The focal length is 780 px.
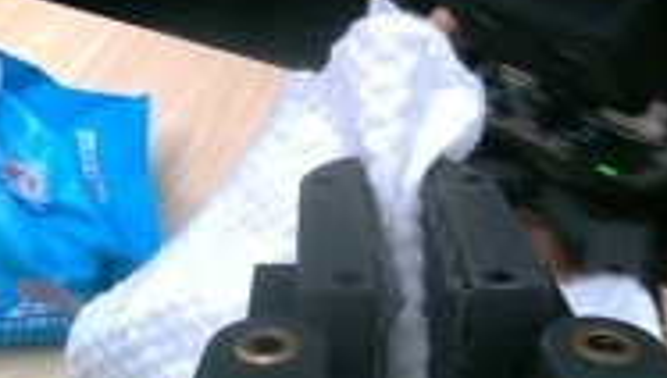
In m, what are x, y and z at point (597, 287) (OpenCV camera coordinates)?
(0.046, 0.017, 0.135)

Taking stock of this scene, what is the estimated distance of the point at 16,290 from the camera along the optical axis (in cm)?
28.1

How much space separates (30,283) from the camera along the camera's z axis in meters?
0.279

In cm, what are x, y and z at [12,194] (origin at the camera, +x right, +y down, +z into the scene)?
(-11.8, 0.2, 28.1)

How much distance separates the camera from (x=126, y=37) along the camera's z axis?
0.468m

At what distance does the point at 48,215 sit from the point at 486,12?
0.684 ft

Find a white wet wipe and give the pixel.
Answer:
(347, 137)

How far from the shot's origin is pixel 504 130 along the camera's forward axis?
0.511 feet

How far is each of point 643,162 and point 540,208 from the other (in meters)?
0.025

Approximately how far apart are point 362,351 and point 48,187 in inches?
9.61

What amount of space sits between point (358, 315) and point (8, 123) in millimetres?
259

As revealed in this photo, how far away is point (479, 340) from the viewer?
0.074m

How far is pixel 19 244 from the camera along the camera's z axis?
0.899ft

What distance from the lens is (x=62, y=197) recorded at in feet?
0.949

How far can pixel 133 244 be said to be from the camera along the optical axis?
286 millimetres
